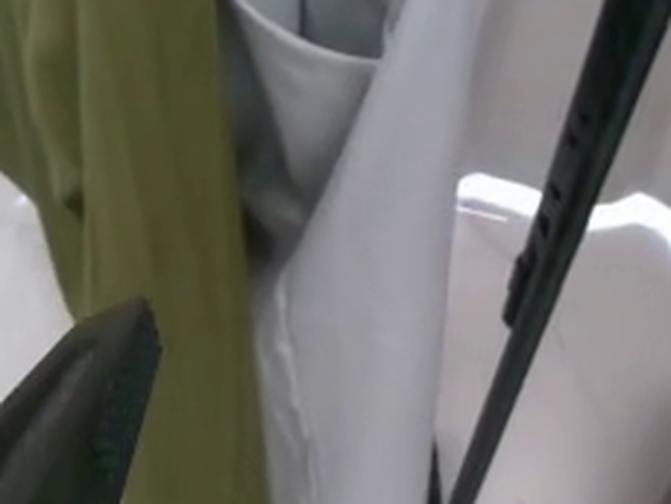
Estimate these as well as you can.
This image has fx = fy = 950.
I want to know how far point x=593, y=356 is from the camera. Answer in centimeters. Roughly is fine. Roughly 132 cm.
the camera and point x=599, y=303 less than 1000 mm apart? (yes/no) No.
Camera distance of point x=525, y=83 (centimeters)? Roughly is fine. About 134 cm from the camera.
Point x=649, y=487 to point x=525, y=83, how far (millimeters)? About 584 mm.
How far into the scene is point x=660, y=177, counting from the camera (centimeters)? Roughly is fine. Depth: 145 cm.
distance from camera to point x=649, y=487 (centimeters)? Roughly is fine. Somewhere near 116 cm.
